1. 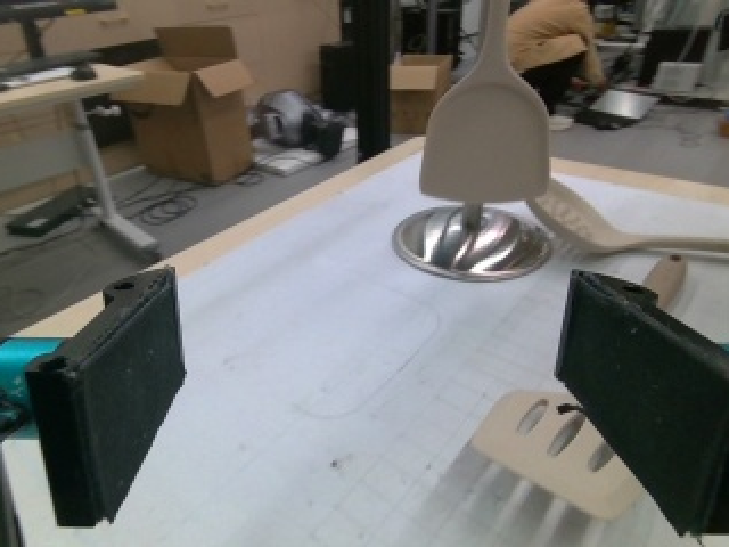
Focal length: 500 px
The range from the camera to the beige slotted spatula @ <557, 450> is 24.4cm.
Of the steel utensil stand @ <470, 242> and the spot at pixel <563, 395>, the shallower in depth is the spot at pixel <563, 395>.
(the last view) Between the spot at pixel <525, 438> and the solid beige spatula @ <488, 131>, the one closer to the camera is the spot at pixel <525, 438>.
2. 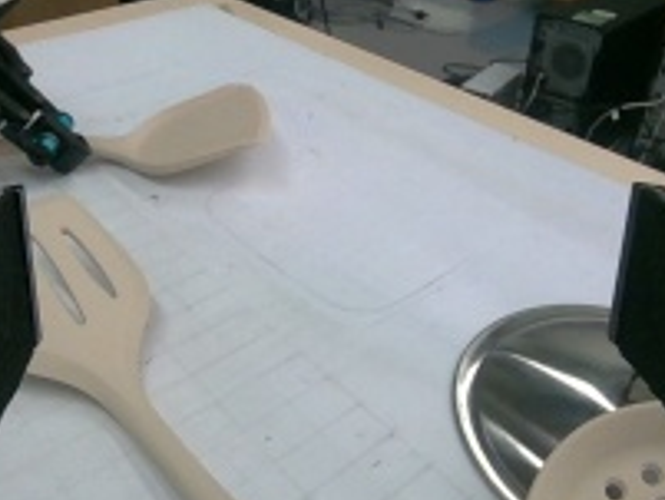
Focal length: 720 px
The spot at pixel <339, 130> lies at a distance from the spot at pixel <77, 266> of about 24.9cm.
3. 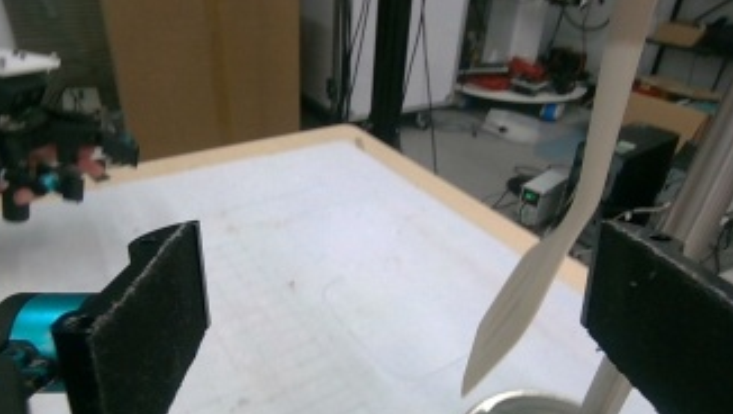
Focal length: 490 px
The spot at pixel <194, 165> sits 74.1cm from the camera.
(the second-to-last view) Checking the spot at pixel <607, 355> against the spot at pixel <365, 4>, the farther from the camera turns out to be the spot at pixel <365, 4>.
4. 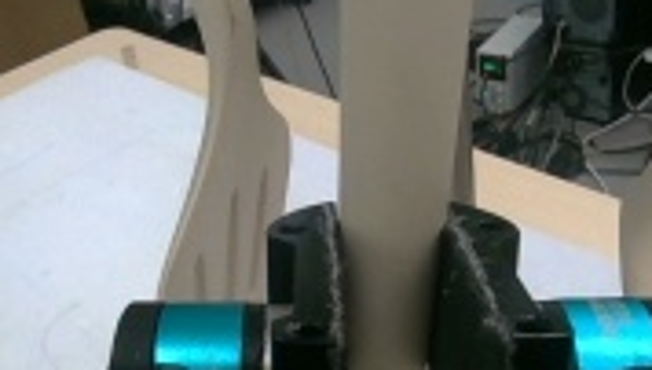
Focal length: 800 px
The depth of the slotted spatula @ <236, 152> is 18.6cm.
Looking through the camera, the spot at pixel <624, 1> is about 158.4cm away.
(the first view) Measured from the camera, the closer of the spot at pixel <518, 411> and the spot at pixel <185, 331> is the spot at pixel <518, 411>.
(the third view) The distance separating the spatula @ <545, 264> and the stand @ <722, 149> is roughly 9.0cm.
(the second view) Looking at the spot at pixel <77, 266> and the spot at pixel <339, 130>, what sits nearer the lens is the spot at pixel <77, 266>.
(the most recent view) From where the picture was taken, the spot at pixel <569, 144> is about 165.9cm away.
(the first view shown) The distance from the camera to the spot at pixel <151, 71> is 203.0cm.
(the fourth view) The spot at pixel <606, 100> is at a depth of 168.2cm.
